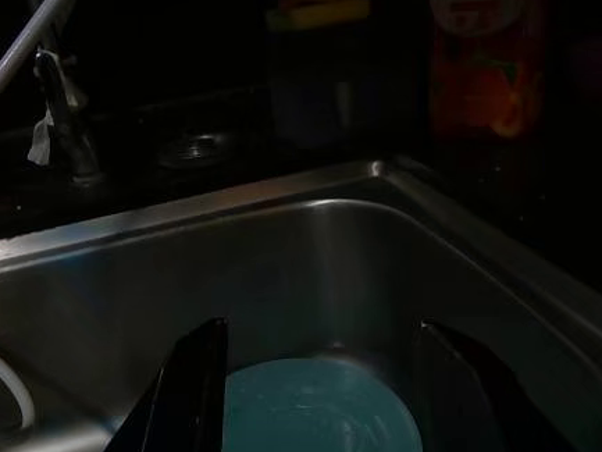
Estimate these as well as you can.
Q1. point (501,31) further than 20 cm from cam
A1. yes

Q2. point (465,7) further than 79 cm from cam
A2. no

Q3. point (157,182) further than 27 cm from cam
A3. yes

